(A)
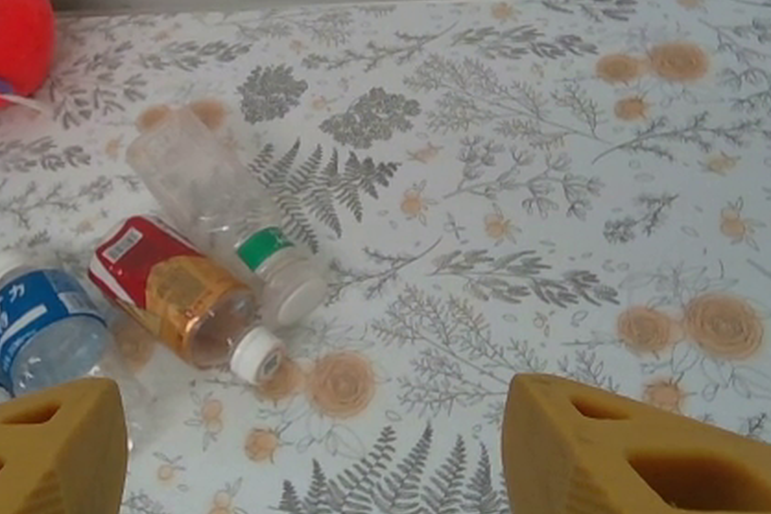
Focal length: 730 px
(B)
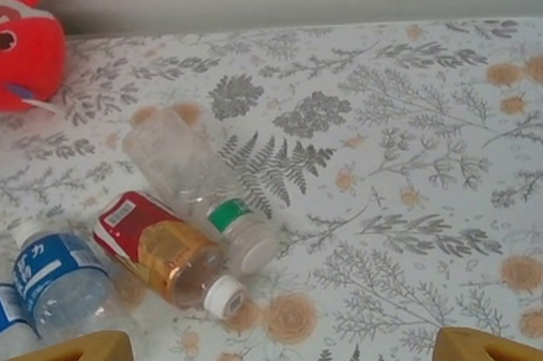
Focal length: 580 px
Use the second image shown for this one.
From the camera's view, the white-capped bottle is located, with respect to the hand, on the left.
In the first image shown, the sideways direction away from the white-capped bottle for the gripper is right.
